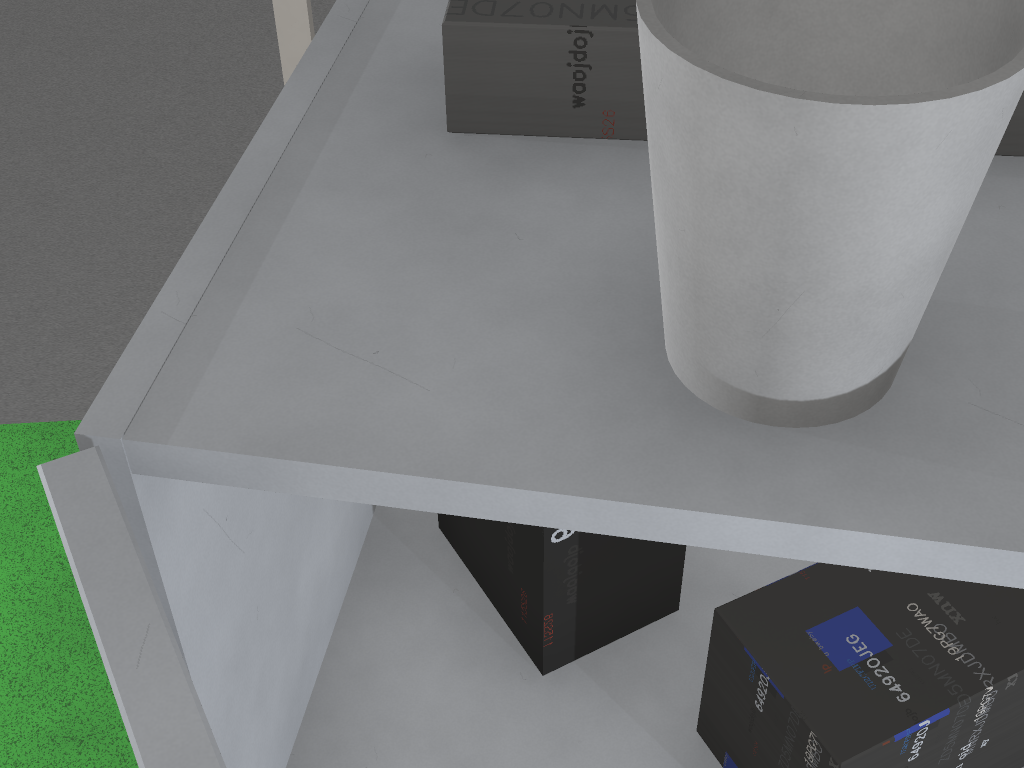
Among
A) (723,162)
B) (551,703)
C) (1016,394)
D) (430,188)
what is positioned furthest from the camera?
(551,703)

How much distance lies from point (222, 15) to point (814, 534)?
3213 mm

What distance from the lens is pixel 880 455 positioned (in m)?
0.292

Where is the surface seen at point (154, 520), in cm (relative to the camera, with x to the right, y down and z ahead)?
(-8.7, 3.3, 32.2)

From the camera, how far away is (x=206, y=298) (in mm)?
336

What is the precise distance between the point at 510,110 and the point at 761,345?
0.137 m

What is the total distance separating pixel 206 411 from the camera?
305 millimetres

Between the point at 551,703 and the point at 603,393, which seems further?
the point at 551,703

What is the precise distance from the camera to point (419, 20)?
0.445 m

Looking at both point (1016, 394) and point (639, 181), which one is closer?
point (1016, 394)

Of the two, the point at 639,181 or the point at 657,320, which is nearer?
the point at 657,320

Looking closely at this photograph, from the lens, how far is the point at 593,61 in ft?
1.219

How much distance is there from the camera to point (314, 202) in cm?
36.7

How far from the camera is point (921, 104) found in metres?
0.230

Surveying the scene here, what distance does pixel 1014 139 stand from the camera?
0.375m

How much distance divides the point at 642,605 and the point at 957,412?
21.2cm

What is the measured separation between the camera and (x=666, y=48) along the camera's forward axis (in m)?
0.246

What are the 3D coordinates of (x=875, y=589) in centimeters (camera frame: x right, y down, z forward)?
(11.7, 6.6, 42.6)

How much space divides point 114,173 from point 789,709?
2.566 metres

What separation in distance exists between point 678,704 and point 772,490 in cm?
21.5

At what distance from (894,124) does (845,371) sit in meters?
0.068

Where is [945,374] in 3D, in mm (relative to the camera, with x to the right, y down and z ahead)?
(102, -2, 311)

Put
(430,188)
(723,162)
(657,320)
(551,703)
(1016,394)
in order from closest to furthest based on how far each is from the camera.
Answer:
(723,162) → (1016,394) → (657,320) → (430,188) → (551,703)
